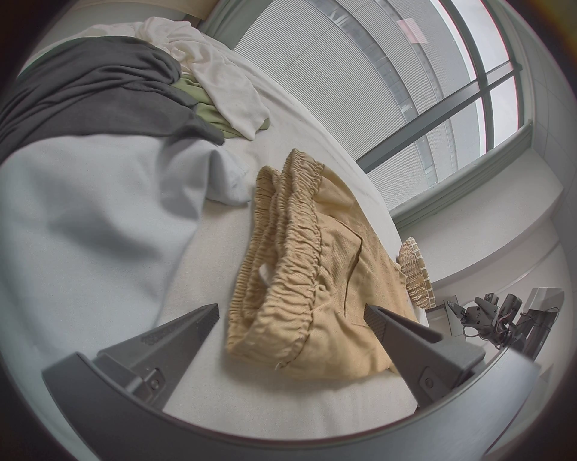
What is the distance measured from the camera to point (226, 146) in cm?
15.0

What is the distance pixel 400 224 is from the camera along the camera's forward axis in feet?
5.35

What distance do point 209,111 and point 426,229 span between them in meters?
2.26

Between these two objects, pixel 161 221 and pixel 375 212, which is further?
pixel 375 212

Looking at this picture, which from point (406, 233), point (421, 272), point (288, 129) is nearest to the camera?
point (288, 129)

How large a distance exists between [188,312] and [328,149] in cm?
54.2

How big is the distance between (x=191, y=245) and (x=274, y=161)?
160mm

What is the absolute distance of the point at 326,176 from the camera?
13.7cm

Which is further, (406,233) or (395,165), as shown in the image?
(406,233)

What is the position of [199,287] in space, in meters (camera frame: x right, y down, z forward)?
(-0.051, 0.033, 0.079)

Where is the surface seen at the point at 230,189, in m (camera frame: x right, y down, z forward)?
(-0.042, -0.030, 0.106)

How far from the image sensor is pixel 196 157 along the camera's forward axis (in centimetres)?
8.1

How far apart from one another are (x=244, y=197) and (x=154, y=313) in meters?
0.10

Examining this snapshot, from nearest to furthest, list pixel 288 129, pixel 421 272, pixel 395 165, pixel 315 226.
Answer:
pixel 315 226 → pixel 288 129 → pixel 421 272 → pixel 395 165

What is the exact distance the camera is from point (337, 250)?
0.352ft

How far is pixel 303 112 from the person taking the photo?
594mm

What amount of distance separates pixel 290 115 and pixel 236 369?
0.50 meters

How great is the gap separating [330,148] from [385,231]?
1.261ft

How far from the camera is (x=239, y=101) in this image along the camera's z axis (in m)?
0.17

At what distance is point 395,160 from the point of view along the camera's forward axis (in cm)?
115.9

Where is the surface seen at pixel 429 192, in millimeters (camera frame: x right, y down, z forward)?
(1510, -408, 1279)

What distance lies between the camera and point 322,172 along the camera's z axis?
5.27 inches
